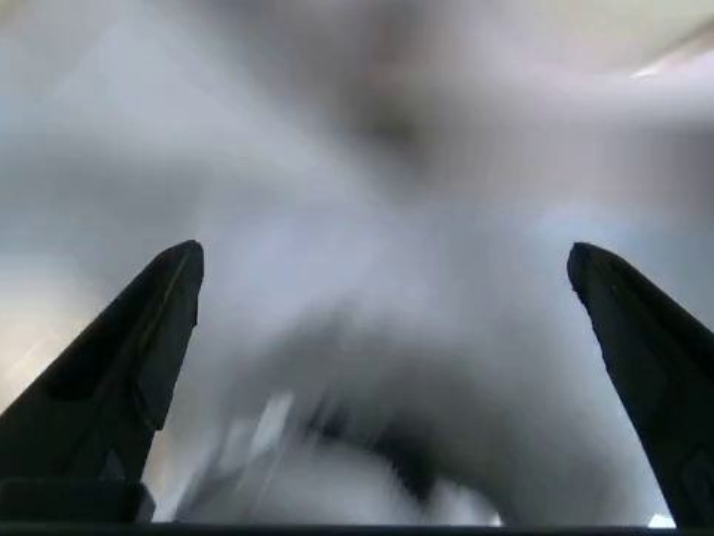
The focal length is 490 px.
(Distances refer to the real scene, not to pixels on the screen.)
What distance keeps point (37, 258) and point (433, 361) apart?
1.891 feet

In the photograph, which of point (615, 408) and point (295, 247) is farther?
point (295, 247)

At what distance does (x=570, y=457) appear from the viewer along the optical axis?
639 mm

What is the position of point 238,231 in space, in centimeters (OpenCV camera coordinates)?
(-20.9, -6.5, 85.9)

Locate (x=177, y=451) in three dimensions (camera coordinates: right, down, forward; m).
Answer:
(-0.321, 0.329, 0.869)

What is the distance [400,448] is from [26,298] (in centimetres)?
57.0

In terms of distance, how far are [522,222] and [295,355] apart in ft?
1.344

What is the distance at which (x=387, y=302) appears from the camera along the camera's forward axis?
29.53 inches

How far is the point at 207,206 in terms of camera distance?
0.885 metres

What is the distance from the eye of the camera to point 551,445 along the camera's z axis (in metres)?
0.649

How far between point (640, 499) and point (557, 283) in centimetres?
28.5

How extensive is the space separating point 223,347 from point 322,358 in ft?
0.627

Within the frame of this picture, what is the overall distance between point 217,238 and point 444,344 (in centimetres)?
44.1

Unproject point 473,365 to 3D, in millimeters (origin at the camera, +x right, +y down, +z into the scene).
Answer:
(166, 138, 696)

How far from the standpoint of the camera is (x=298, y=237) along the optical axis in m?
0.814

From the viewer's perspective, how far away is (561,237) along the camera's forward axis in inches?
26.31

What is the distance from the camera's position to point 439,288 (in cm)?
72.3

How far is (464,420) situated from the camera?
69.3cm

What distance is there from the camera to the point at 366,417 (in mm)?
747
